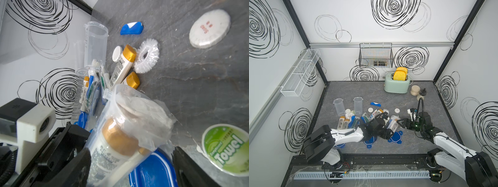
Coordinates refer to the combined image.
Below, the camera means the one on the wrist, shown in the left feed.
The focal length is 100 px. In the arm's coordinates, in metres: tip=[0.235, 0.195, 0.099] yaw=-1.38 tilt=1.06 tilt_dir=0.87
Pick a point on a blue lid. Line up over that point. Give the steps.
Blue lid: pixel (153, 170)
Going straight down, the gripper lands at: (137, 151)
Gap right in the picture ≈ -0.048 m, after correcting for the viewing angle (in raw pixels, the point is right of the landing spot)
Gap up in the picture ≈ -0.045 m
Picture right, in the arm's axes = (cos(yaw), sin(yaw)) = (cos(-1.38), sin(-1.38)) = (0.190, -0.982)
Picture up, in the arm's axes = (-sin(yaw), cos(yaw)) = (0.982, 0.190)
Move = gap right · picture right + gap up · picture up = -0.048 · (0.190, -0.982) + (-0.045) · (0.982, 0.190) = (-0.053, 0.039) m
New position = tip + move = (0.235, 0.195) + (-0.053, 0.039) = (0.182, 0.234) m
Length of the move = √((-0.053)² + 0.039²) = 0.066 m
Already lined up (within 0.02 m)? 0.066 ≥ 0.02, so no
